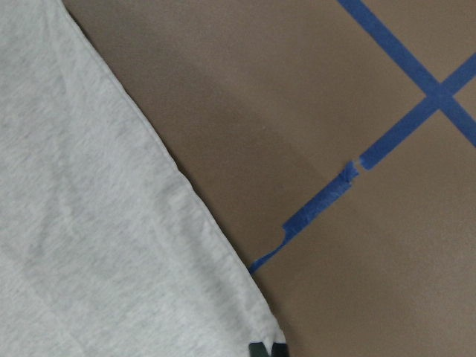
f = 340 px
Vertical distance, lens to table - 20.8 centimetres
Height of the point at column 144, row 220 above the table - 0.0 centimetres
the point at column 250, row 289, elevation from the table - 1.6 centimetres
